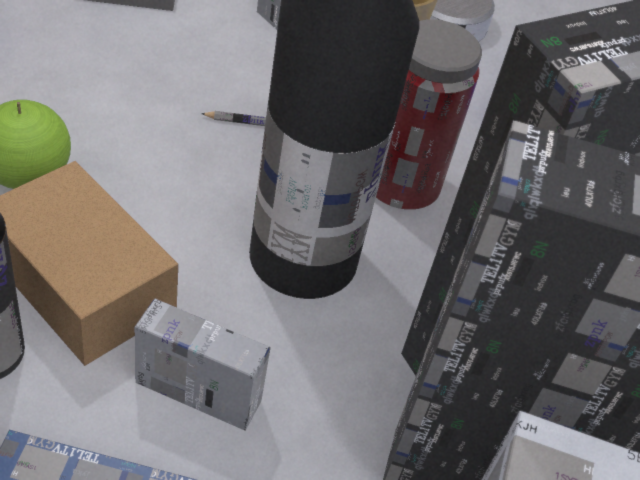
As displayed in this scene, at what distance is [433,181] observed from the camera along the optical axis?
0.791 metres

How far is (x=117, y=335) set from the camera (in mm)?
675

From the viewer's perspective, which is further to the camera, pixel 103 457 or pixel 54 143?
pixel 54 143

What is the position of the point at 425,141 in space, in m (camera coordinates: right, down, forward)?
(0.083, -0.077, 0.751)

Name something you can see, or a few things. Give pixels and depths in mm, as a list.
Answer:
- jar (430, 114): 731 mm

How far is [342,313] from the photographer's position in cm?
73.4

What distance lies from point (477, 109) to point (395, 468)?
1.409ft

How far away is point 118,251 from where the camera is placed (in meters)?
0.671

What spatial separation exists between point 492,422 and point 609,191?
0.558 feet

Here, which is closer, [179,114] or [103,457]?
[103,457]

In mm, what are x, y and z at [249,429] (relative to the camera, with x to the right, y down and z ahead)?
(-48, 130, 656)

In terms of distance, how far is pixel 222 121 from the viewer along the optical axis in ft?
2.821

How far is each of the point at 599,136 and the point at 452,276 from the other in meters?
0.153

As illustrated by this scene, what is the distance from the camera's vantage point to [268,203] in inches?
26.98

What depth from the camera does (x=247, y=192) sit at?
0.805 metres

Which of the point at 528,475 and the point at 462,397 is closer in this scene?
the point at 528,475

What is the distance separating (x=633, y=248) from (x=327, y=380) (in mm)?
316

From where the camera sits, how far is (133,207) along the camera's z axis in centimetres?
77.6
